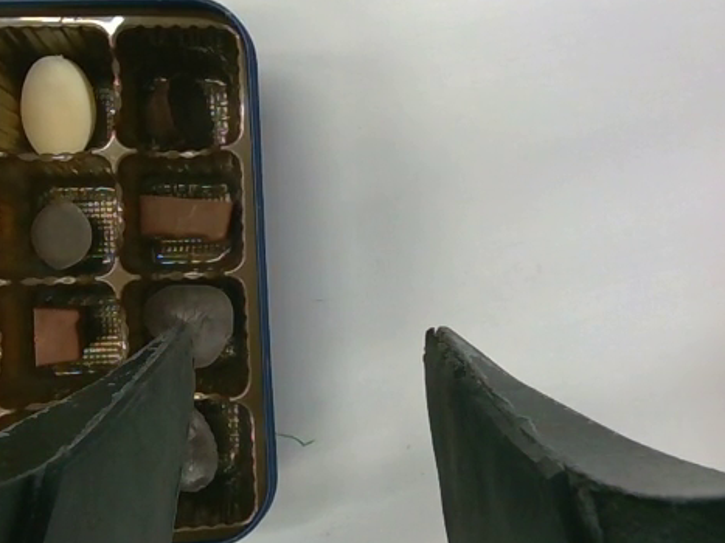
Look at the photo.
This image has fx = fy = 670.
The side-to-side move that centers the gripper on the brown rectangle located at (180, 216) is 49mm to the left.
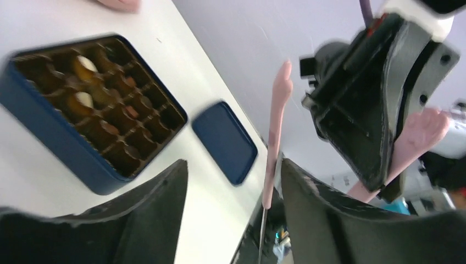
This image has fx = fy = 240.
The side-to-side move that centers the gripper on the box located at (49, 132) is 208mm to the left.
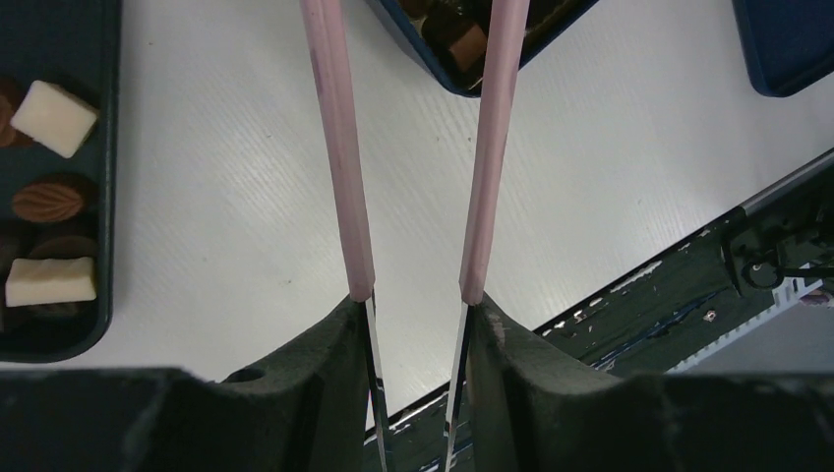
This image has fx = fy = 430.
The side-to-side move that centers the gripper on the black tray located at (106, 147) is 155mm to the left.
